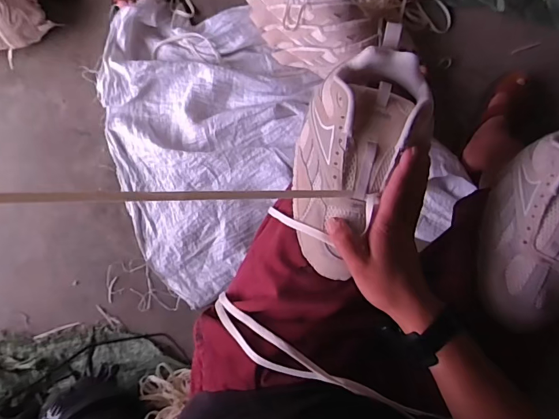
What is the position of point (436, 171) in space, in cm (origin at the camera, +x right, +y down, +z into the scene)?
(34.0, -8.3, 88.8)

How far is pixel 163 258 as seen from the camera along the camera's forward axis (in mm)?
955

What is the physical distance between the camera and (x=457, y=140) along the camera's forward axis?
3.157ft

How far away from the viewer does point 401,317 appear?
1.310ft

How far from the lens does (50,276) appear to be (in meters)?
0.979

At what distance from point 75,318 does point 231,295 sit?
1.958ft

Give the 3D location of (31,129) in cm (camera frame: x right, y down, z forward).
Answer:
(-57.5, -18.6, 102.8)

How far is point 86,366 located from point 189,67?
0.694 meters

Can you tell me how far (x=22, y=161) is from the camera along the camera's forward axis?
1.025 meters

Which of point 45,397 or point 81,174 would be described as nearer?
point 45,397

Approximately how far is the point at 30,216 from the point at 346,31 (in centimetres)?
80.3

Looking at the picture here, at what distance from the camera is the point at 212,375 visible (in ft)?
1.534

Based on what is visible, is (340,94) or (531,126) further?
(531,126)

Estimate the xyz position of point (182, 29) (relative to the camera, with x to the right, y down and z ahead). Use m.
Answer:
(-0.228, -0.425, 1.014)

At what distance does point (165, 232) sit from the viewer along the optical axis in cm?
96.6

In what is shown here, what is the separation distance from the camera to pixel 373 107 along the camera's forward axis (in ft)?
1.391

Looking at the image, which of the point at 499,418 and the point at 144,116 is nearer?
the point at 499,418

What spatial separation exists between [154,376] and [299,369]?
1.916 ft

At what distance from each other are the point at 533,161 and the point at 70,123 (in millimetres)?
969

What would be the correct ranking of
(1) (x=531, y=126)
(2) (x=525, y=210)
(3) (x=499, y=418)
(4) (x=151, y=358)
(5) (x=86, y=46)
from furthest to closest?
1. (5) (x=86, y=46)
2. (4) (x=151, y=358)
3. (1) (x=531, y=126)
4. (2) (x=525, y=210)
5. (3) (x=499, y=418)

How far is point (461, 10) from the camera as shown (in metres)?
1.052

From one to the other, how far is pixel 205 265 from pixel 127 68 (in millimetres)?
471

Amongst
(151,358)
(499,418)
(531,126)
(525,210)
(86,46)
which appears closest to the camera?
(499,418)
